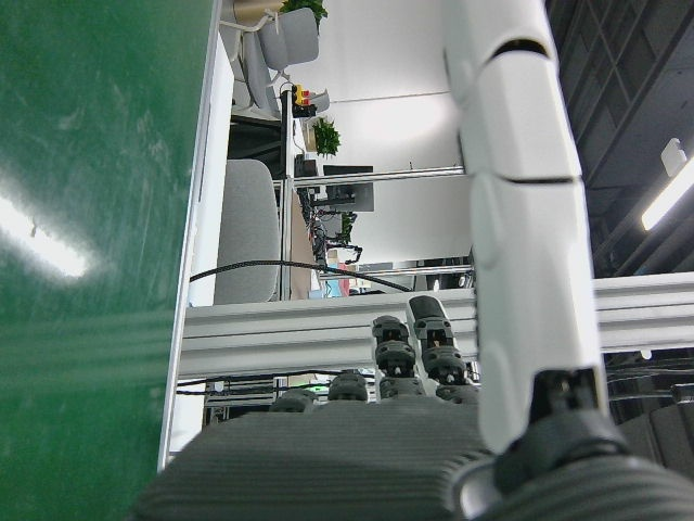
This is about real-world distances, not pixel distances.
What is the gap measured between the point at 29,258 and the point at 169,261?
133 millimetres

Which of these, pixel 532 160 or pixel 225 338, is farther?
pixel 225 338

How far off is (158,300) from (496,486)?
268 mm

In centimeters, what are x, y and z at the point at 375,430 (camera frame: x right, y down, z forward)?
(0.4, 2.6, 7.9)

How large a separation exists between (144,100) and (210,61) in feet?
0.620

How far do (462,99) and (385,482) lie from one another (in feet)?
0.186

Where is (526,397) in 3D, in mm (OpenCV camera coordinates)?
(21, 16, 61)

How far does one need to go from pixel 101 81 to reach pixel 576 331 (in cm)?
25.4

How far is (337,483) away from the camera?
0.222 ft

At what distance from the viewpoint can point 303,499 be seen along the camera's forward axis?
0.065m

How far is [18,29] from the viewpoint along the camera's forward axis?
0.183 m

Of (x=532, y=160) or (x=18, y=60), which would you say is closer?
(x=532, y=160)

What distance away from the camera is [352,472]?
7.0cm

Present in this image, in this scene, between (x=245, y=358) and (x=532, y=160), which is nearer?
(x=532, y=160)

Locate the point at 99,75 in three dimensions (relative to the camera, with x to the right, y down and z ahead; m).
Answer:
(-0.120, -0.091, 0.241)

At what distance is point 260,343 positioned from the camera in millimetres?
456

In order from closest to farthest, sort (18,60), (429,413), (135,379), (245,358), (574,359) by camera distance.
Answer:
1. (574,359)
2. (429,413)
3. (18,60)
4. (135,379)
5. (245,358)

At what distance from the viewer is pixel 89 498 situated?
0.697 feet

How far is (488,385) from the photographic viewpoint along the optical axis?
2.59 inches

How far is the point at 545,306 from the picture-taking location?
6.2cm

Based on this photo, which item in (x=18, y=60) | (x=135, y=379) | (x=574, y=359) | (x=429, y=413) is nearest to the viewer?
(x=574, y=359)

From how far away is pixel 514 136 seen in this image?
6.8 cm

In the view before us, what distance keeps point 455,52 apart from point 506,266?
0.036 meters
